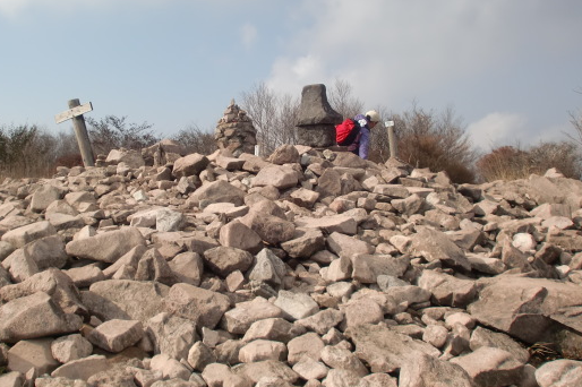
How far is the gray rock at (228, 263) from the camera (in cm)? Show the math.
Opposite edges: (206, 265), (252, 255)
Physical size ≈ 36.2 cm
Size in pixels = √((252 - 206)² + (265 - 255)²) = 47 px
Focal length ≈ 500 px
Depth = focal length × physical size / size in pixels = 500 × 36.2 / 47 = 385.1 cm
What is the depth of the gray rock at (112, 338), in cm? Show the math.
Opposite edges: (93, 345), (140, 323)
Physical size ≈ 30.3 cm
Size in pixels = √((140 - 93)² + (345 - 323)²) = 52 px
Depth = focal length × physical size / size in pixels = 500 × 30.3 / 52 = 291.3 cm
